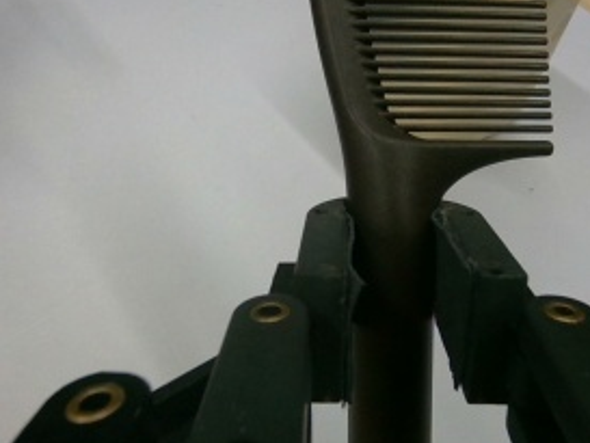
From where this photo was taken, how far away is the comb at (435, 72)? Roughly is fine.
0.08 m from the camera.
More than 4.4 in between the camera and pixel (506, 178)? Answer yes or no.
yes
